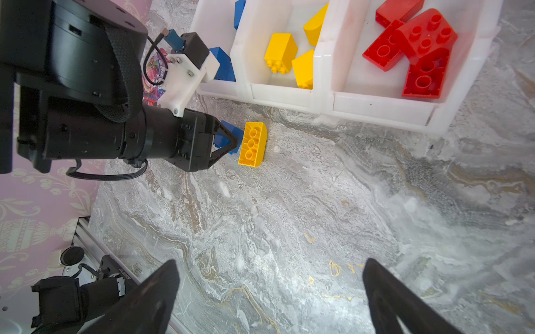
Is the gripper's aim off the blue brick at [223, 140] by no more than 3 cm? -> no
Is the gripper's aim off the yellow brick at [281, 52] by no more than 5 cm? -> no
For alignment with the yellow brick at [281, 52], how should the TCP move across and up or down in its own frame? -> right 1.7 cm, up 10.1 cm
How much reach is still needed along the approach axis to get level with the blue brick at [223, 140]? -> 21.7 cm
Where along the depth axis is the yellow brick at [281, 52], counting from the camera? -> 27.2 cm
